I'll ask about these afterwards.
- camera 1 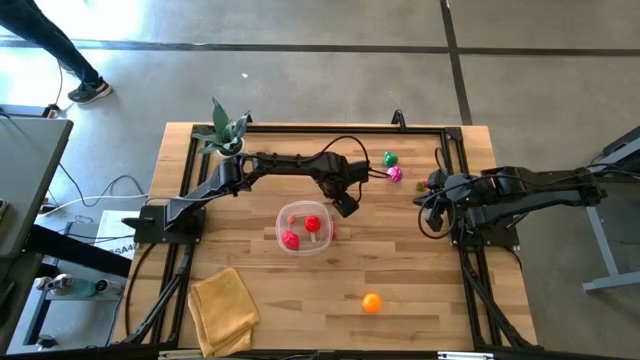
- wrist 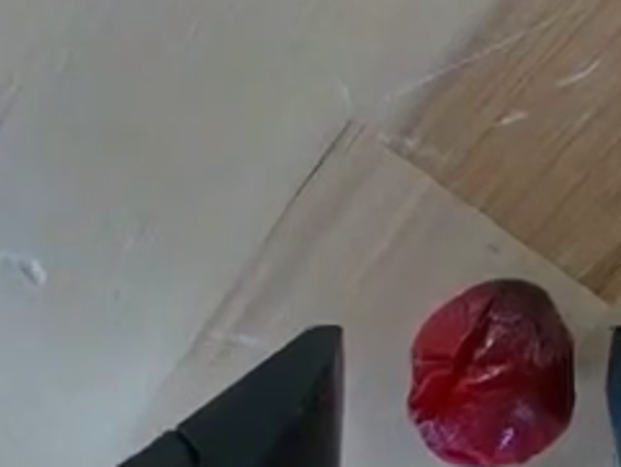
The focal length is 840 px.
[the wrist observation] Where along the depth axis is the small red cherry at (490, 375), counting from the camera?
10.3 centimetres.
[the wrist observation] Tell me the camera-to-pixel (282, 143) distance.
11.1 centimetres.
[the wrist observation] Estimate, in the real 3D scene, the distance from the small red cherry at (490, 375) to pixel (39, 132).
6.6 centimetres.
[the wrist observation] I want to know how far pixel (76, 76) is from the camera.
11.2 centimetres.
